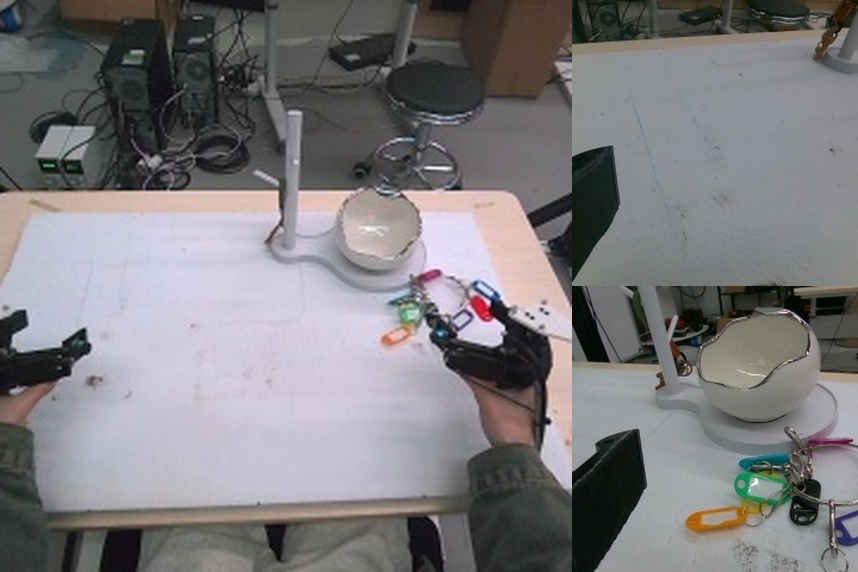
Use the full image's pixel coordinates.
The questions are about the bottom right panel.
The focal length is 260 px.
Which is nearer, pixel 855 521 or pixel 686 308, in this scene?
pixel 855 521

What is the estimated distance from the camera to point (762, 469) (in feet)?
0.779

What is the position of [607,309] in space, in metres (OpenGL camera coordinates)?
(-0.941, 1.054, -2.353)

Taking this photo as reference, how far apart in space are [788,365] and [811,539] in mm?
144

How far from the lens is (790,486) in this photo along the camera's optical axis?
21.2 centimetres

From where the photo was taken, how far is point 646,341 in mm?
2762

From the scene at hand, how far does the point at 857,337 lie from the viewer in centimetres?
204.0

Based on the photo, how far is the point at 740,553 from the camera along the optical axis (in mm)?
182

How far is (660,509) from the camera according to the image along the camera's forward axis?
0.227 metres

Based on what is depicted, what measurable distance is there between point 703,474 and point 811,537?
11.4 centimetres

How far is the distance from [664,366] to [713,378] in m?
0.096

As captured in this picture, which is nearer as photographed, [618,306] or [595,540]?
[595,540]

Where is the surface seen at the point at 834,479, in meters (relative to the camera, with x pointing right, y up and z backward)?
(0.107, -0.045, -0.222)

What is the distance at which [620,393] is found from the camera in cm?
44.8

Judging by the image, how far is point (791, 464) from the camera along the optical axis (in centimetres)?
23.0

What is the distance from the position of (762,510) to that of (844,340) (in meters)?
2.314

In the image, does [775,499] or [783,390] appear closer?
[775,499]

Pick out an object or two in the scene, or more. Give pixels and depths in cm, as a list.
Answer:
- white upright post (664, 340): 34.6 cm
